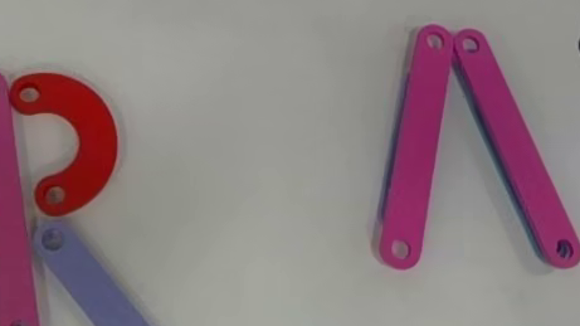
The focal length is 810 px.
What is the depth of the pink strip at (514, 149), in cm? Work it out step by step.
Physical size ≈ 13.0 cm
Opposite edges: (462, 32), (568, 267)
Size in the image = sqrt((568 - 462)^2 + (267 - 32)^2) = 258 px
Depth = focal length * physical size / size in the image = 810 * 13.0 / 258 = 40.8 cm
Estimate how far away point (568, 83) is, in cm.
45.0
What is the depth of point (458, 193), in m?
0.41
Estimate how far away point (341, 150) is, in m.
0.41
